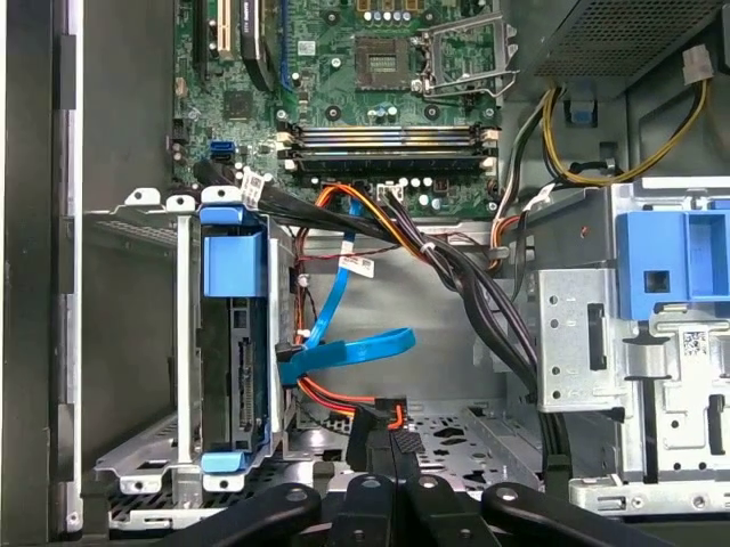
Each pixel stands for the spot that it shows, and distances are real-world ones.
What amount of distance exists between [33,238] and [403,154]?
8.70 inches

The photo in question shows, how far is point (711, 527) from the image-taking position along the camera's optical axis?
0.177 metres

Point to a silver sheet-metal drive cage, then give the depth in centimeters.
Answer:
(138,343), 27.8 centimeters

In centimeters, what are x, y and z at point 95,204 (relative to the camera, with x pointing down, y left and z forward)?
(-3.5, 12.5, 21.0)

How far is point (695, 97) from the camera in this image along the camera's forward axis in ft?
0.912

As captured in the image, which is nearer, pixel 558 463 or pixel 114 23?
pixel 558 463

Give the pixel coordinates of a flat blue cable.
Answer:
[354, 348]

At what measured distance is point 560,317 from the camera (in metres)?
0.192

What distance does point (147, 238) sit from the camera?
0.282 m

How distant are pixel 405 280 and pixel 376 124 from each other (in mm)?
121

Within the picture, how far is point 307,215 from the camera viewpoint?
0.273m

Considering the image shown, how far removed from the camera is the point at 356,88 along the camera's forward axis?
339 millimetres

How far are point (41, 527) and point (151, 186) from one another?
193 millimetres

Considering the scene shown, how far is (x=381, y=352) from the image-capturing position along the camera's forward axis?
0.222 metres

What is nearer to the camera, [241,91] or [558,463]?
[558,463]

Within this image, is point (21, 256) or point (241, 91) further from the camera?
point (241, 91)

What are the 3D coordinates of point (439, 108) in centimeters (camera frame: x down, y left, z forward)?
(-12.9, -5.9, 34.2)

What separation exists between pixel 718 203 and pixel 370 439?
0.177 meters

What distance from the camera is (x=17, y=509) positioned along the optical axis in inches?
6.78

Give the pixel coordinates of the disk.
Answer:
(242, 364)
